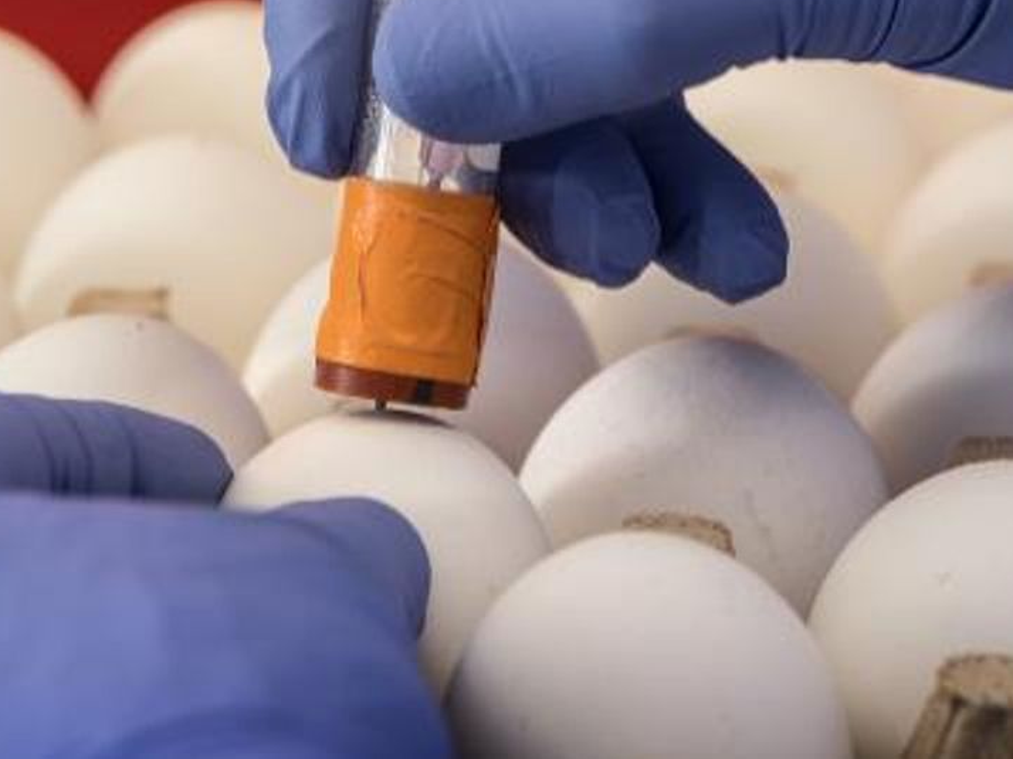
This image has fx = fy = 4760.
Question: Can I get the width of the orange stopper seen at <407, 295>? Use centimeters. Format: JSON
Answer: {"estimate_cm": 1.8}

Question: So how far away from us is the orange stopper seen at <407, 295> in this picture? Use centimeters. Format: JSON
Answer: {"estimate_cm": 54.0}

